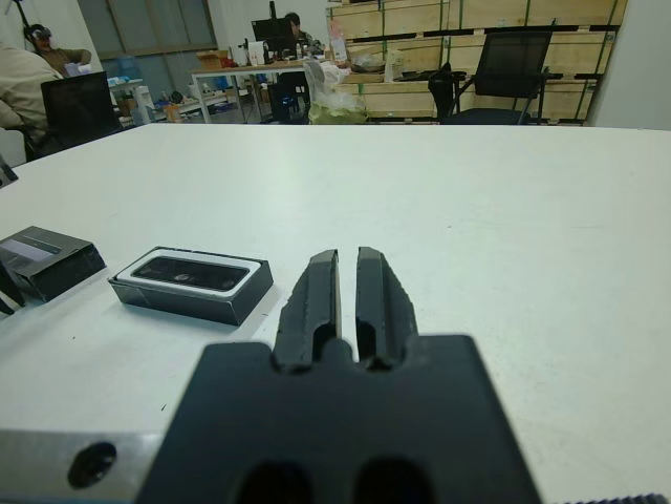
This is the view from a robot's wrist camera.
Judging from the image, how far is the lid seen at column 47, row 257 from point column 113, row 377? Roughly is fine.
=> 146 mm
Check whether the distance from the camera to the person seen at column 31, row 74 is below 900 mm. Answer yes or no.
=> no
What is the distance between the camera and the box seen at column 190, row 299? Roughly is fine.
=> 207 mm
